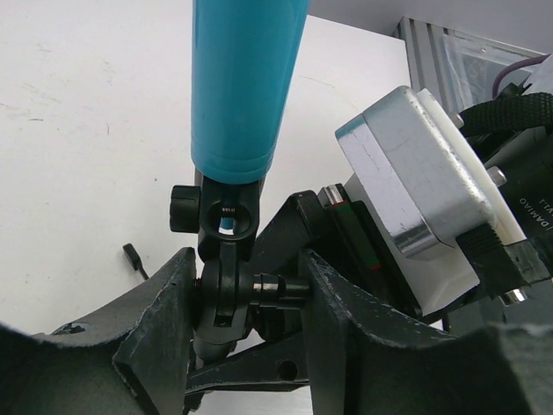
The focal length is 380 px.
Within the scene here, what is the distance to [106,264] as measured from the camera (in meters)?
0.31

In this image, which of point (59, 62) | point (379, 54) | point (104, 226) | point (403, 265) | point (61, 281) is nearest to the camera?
point (403, 265)

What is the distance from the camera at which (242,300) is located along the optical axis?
12.3cm

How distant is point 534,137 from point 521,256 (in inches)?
3.22

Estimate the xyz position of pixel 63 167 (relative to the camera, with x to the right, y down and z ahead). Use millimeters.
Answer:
(-201, -38, 341)

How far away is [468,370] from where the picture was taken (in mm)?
40

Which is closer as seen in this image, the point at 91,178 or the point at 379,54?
the point at 91,178

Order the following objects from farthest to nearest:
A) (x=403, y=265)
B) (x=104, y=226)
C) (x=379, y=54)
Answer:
(x=379, y=54)
(x=104, y=226)
(x=403, y=265)

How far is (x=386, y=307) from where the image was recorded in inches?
3.49

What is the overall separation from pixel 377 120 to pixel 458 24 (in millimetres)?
637

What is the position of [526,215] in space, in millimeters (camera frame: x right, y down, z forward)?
(103, 3, 159)

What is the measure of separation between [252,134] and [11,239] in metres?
0.28

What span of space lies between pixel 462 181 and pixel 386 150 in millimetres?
21

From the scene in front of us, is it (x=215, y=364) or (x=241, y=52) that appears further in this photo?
(x=215, y=364)

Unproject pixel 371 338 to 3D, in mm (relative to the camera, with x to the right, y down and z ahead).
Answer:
(16, 22, 64)

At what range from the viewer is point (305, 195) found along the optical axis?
0.16m

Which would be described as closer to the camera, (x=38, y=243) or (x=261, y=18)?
(x=261, y=18)

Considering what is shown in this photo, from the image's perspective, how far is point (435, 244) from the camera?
0.10 m

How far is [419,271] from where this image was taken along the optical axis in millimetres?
141

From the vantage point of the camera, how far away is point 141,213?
1.111 feet

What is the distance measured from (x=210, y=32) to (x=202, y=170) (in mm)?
50

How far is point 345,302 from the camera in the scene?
0.09m

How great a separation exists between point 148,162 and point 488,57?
0.56 metres
